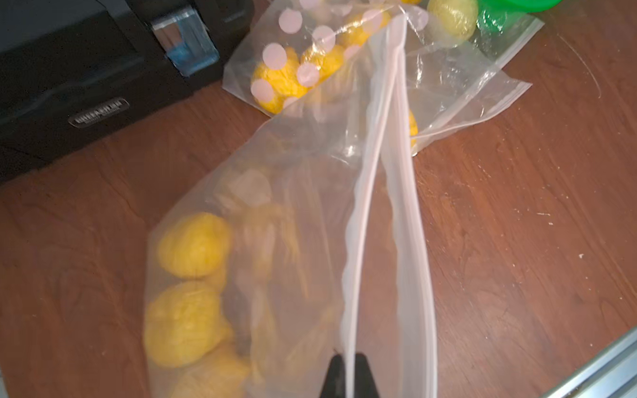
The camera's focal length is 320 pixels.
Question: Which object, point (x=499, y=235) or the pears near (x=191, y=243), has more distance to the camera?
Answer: Point (x=499, y=235).

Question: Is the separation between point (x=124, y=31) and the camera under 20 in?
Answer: Yes.

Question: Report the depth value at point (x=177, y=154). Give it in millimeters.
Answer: Approx. 441 mm.

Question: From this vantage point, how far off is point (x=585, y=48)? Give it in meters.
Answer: Approx. 0.463 m.

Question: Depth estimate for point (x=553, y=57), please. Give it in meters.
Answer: Approx. 0.460 m.

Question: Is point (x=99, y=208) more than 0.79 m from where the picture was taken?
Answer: No.

